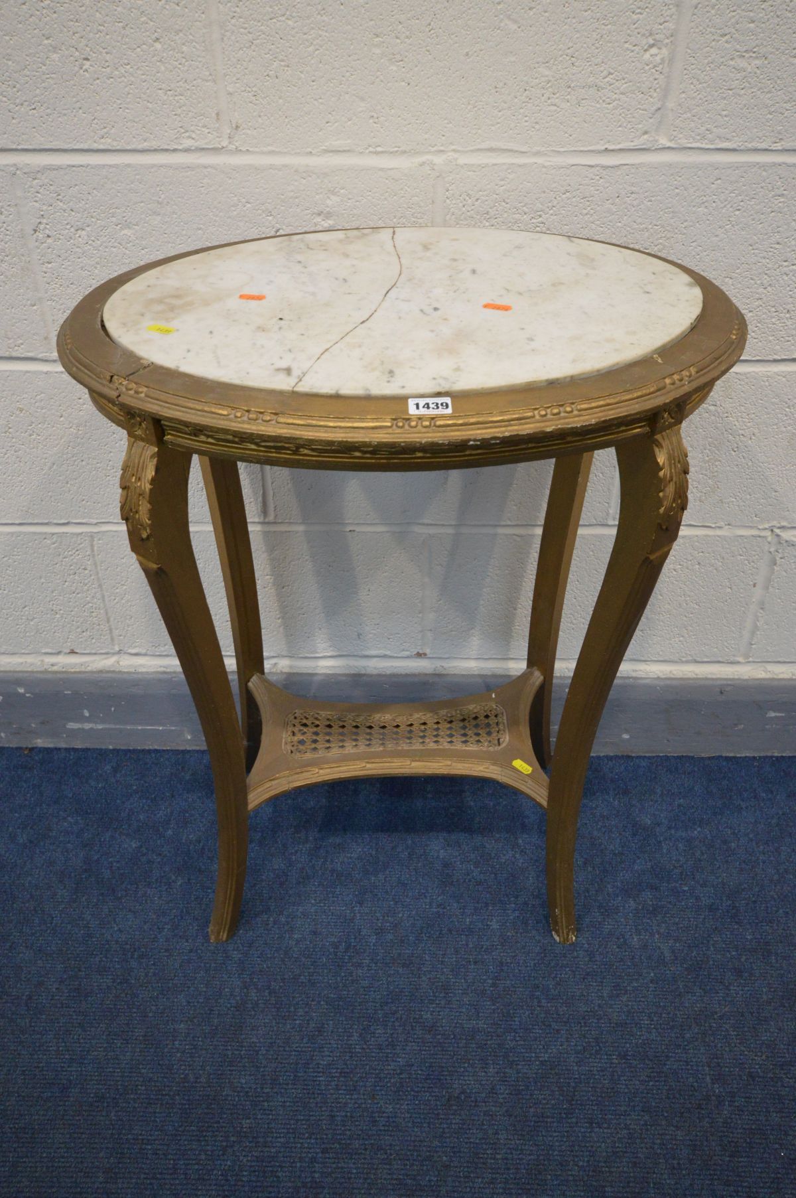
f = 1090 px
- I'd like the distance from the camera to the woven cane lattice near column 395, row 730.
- 144 cm.
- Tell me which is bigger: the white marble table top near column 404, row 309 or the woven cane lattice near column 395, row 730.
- The white marble table top.
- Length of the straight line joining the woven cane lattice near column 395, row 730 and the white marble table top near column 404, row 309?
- 60 cm.
